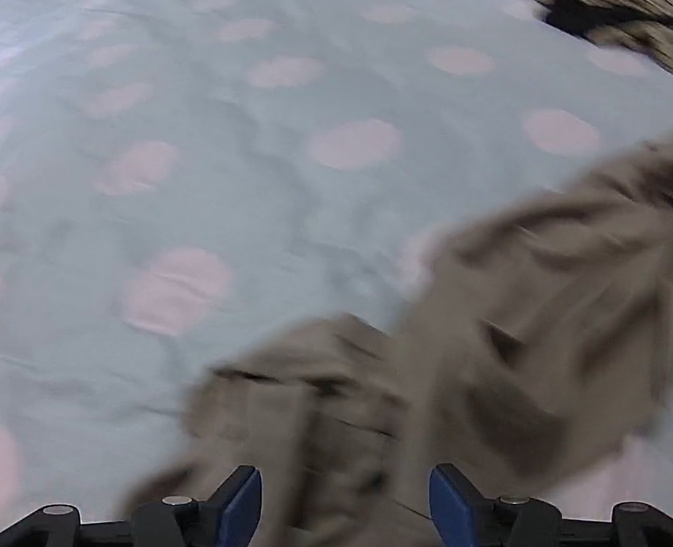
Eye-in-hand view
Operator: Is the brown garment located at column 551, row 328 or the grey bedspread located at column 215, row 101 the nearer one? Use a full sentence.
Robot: Checking the brown garment located at column 551, row 328 against the grey bedspread located at column 215, row 101, the one with less depth is the brown garment.
